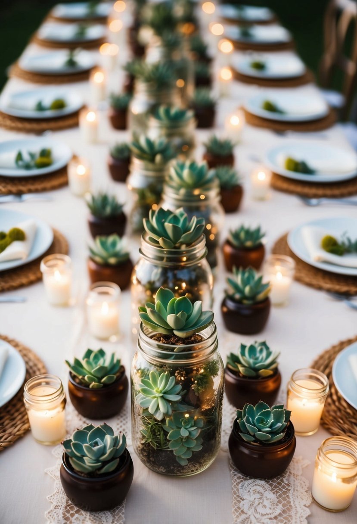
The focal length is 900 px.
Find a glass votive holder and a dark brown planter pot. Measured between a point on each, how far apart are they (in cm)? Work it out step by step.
Glass votive holder: at (46, 408), depth ≈ 106.5 cm
Dark brown planter pot: at (97, 485), depth ≈ 97.1 cm
Difference in the image plane ≈ 9.8 cm
Depth difference = 106.5 - 97.1 = 9.4 cm
Distance = √(difference in the image plane² + depth difference²) = √(9.8² + 9.4²) = 13.6 cm
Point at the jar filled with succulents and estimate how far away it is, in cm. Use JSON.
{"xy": [176, 387], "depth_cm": 98.6}
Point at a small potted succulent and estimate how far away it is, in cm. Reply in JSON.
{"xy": [96, 468], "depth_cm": 97.4}
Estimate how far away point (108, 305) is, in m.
1.277
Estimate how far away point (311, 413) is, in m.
1.105
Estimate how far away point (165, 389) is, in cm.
99.0
